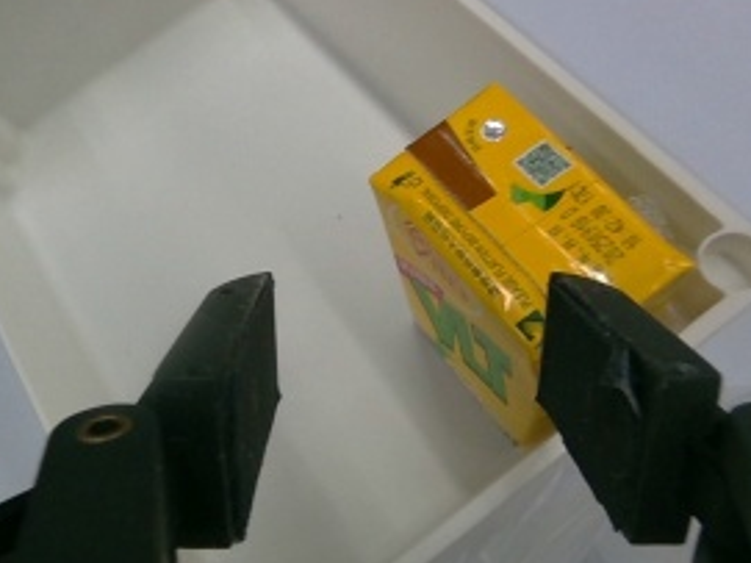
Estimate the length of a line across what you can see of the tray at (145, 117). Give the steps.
Actual size ≈ 21.8 cm
Edge pixels: (23, 378), (518, 35)
Size in the image = sqrt((518 - 23)^2 + (378 - 35)^2) = 602 px
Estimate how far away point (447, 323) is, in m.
0.176
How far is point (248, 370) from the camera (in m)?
0.083
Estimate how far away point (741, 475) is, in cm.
6.5
